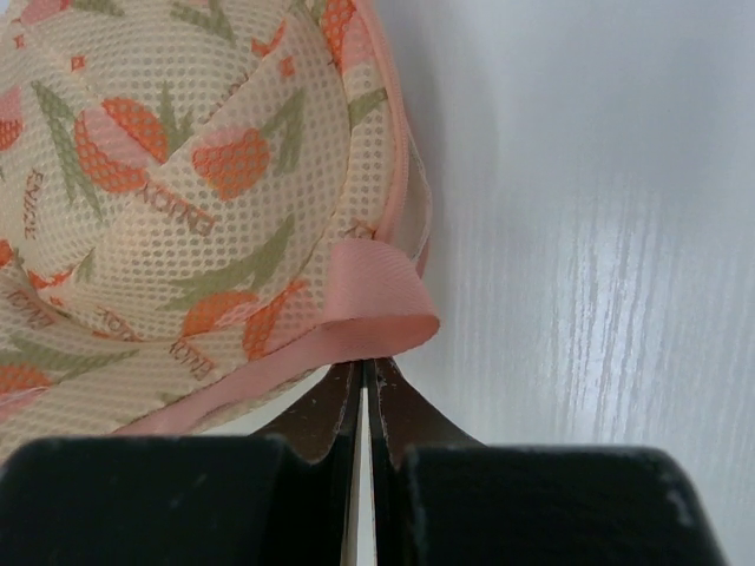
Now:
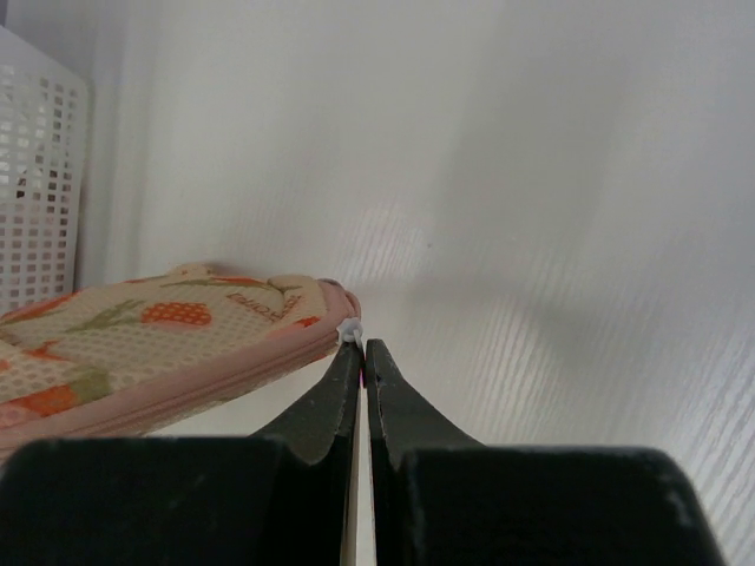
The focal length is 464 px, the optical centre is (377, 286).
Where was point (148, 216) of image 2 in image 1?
out of view
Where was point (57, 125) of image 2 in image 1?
out of view
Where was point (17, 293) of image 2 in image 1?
out of view
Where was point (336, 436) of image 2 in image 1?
on the gripper
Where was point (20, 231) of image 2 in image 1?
out of view
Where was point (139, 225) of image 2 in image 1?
out of view
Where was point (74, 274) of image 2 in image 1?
out of view
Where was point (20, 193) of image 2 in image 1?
out of view
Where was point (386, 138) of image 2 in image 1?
hidden
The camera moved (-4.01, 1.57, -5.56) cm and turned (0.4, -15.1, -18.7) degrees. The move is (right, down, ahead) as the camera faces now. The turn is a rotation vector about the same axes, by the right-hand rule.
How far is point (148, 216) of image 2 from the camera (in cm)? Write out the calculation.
In image 1: out of view, so can't triangulate
Estimated depth ≈ 39.0 cm
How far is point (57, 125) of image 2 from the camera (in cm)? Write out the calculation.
In image 1: out of view, so can't triangulate
Estimated depth ≈ 39.3 cm
